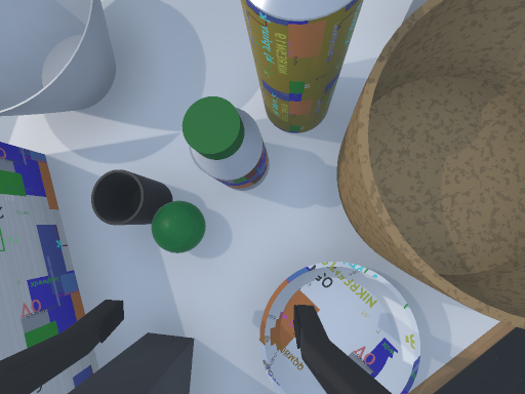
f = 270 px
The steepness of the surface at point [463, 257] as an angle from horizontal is 0 deg.
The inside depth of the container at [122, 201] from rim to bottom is 45 mm.
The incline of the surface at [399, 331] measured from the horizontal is 50 deg.
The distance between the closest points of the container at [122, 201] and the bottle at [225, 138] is 43 mm.
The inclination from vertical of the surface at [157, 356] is 0 deg.
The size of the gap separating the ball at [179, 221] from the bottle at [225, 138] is 27 mm.
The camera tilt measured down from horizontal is 82 deg.
